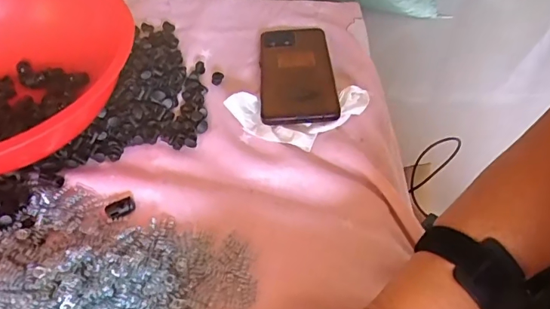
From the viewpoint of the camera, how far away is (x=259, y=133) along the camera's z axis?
0.429 meters

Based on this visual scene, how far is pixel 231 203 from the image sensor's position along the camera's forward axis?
1.253ft

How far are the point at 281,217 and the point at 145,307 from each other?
0.392 feet

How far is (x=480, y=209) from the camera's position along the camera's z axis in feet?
0.941

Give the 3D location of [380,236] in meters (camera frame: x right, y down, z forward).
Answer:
(0.082, 0.064, 0.354)

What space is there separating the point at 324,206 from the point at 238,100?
140mm

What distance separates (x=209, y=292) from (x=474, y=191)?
20.0 cm

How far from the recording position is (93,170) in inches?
16.28

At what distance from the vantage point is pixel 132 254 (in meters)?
0.340

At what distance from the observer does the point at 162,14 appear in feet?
1.896

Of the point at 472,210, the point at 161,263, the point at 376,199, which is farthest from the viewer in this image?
the point at 376,199

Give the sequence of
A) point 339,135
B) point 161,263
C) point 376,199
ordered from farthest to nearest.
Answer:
point 339,135, point 376,199, point 161,263

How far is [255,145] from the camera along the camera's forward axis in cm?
42.0

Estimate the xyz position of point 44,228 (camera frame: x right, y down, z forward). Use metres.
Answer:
(-0.184, 0.059, 0.370)

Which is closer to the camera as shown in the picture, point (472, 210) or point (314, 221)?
point (472, 210)

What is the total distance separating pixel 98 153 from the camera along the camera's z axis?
0.422 m

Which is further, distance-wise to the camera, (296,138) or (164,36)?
(164,36)

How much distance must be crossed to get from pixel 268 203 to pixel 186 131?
0.373 feet

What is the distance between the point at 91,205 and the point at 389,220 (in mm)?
247

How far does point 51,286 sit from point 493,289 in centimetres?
28.6

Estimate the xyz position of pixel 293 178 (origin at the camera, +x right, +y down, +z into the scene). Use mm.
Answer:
(16, 21, 392)

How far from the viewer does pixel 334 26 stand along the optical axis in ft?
1.767

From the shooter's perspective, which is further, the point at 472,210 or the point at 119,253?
the point at 119,253
